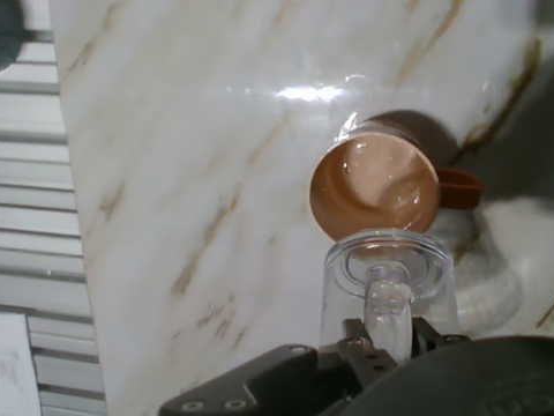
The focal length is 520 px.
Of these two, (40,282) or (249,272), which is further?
(40,282)

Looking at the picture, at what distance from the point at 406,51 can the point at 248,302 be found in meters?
0.257

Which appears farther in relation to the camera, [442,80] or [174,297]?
[174,297]

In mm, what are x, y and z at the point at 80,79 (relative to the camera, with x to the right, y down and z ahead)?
(-170, -111, 462)

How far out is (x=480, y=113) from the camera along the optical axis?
39.4 centimetres

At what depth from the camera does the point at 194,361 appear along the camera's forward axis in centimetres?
51.4

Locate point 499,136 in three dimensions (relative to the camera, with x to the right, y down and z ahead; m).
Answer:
(0.171, -0.055, 0.396)

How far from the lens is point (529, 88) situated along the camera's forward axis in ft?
1.253

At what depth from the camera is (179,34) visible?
1.413 feet

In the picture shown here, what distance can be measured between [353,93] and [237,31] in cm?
10.5

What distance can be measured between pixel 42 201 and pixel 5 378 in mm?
212

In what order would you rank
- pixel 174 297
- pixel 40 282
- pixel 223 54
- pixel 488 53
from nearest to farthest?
pixel 488 53
pixel 223 54
pixel 174 297
pixel 40 282

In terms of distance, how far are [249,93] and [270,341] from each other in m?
0.227

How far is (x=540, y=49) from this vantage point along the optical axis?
0.373 metres

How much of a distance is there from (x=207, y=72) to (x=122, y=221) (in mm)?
161

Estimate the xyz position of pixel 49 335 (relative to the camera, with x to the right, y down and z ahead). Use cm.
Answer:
(-23.4, 13.1, 54.9)

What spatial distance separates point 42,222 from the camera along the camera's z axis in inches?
20.27

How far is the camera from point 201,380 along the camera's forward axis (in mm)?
518

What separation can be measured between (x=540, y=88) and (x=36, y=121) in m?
0.426

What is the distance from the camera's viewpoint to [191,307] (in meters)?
0.499

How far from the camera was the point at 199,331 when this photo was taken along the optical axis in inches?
19.82

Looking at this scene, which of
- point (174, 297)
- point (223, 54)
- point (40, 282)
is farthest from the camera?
point (40, 282)

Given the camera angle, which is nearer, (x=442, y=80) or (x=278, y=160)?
(x=442, y=80)
